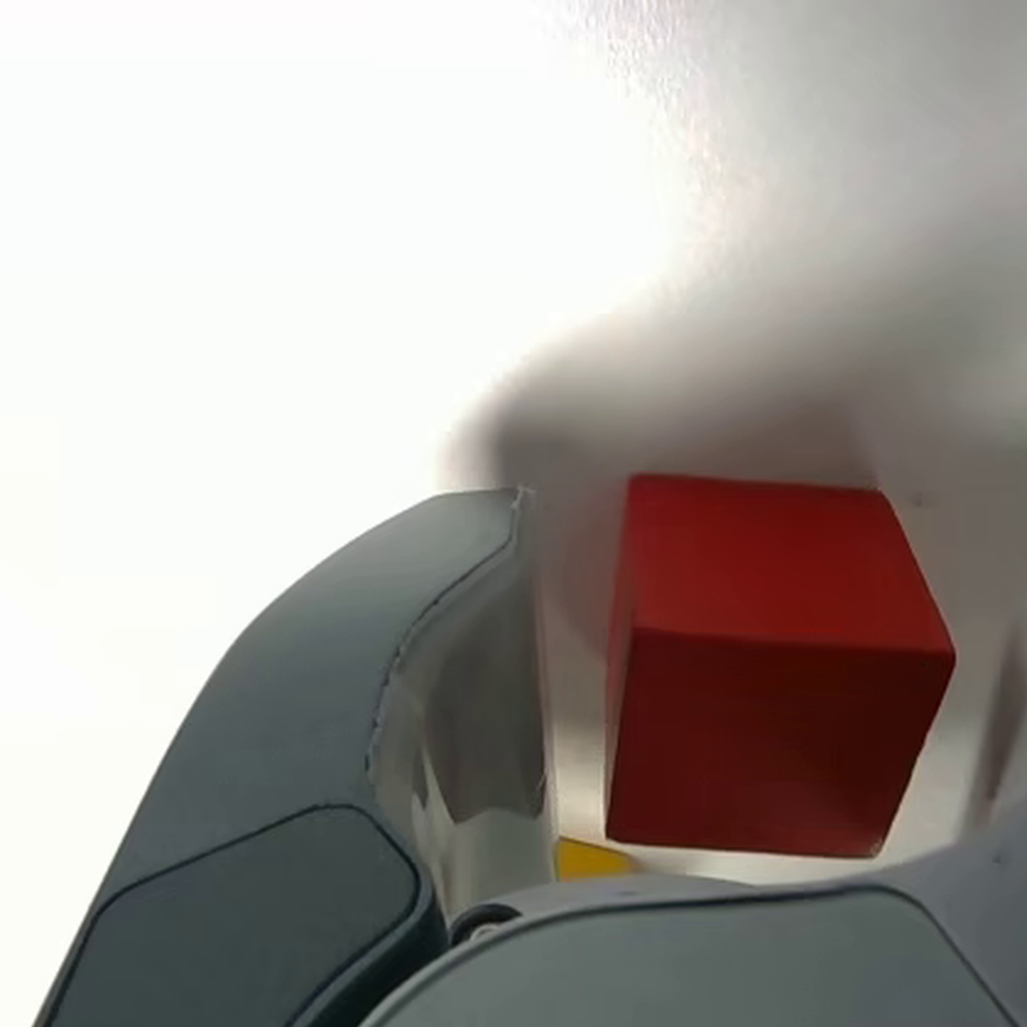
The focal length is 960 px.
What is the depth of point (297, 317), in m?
0.139
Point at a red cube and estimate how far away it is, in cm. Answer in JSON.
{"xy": [783, 655], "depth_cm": 11.8}
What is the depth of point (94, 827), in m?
0.208
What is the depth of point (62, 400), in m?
0.149
